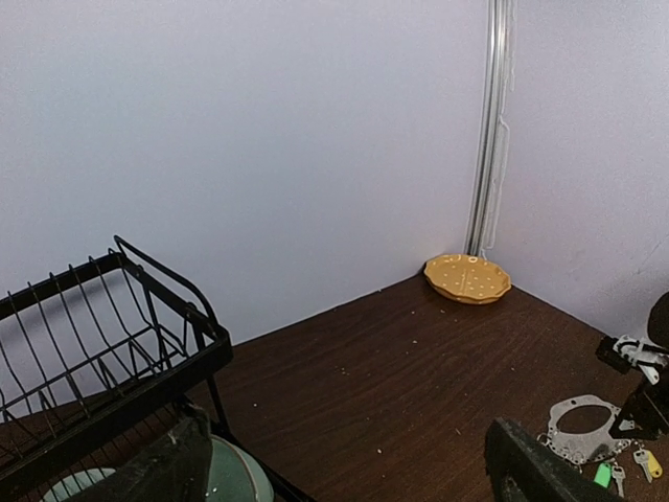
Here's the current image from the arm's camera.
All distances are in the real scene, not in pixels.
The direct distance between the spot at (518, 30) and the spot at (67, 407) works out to 112cm.
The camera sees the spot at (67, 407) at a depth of 39cm.
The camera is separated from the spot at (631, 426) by 31cm.
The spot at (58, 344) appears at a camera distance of 37cm.
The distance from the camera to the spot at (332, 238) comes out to 61cm.
